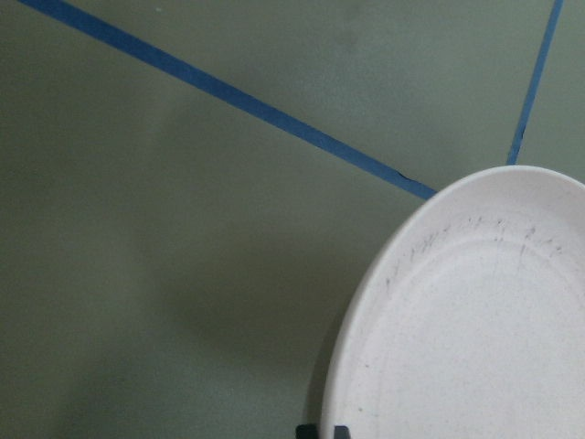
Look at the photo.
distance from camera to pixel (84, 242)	224 millimetres
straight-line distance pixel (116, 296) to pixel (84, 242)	34 millimetres
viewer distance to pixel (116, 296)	232 millimetres
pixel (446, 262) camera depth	208 millimetres
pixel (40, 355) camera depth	219 millimetres
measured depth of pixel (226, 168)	251 millimetres
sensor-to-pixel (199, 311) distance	251 millimetres
